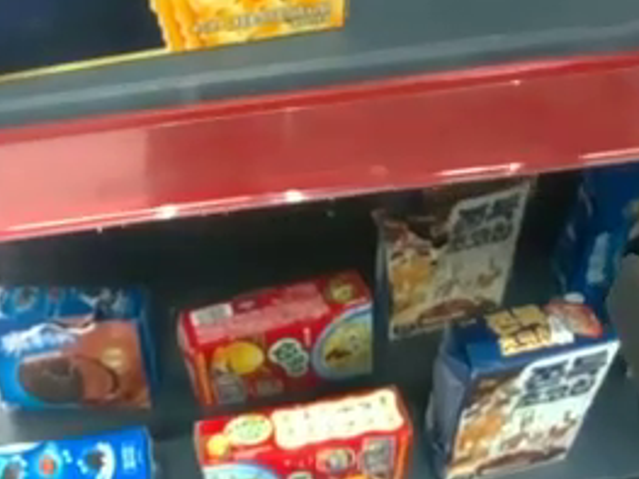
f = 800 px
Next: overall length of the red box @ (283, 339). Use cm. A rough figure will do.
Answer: 15 cm
